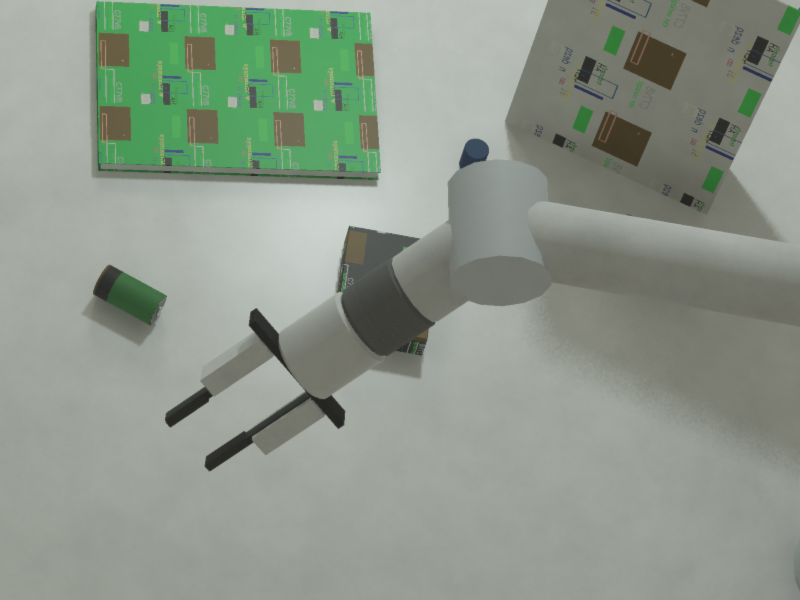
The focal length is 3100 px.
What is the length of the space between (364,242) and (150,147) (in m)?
0.185

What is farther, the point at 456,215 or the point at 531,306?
the point at 531,306

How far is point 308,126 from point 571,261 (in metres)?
0.465

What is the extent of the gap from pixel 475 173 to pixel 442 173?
40.3cm

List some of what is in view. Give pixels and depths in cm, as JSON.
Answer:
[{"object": "battery", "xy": [129, 294], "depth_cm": 233.3}, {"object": "book", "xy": [235, 91], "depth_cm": 245.1}]

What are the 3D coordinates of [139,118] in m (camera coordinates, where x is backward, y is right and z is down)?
(-2.424, -0.203, -0.142)

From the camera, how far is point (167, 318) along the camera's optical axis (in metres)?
2.356

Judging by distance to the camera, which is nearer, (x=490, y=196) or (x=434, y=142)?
(x=490, y=196)

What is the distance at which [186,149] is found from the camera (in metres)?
2.418

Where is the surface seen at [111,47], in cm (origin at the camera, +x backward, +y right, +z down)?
(-245.2, -22.8, -19.9)

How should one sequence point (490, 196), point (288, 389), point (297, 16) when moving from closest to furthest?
point (490, 196) → point (288, 389) → point (297, 16)

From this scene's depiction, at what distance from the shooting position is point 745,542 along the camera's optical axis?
234.4 cm

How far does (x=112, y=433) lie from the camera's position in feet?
7.553

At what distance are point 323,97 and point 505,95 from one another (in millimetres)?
152

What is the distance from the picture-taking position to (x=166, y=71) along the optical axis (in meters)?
2.450

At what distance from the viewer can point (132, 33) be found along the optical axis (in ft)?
8.077

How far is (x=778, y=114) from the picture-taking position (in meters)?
2.540

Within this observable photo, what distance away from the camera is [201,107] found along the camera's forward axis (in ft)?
8.001
